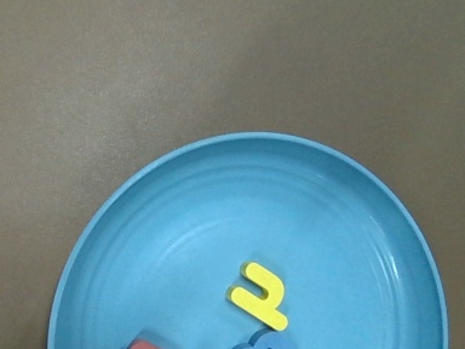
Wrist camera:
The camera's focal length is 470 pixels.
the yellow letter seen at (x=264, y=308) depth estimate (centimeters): 23
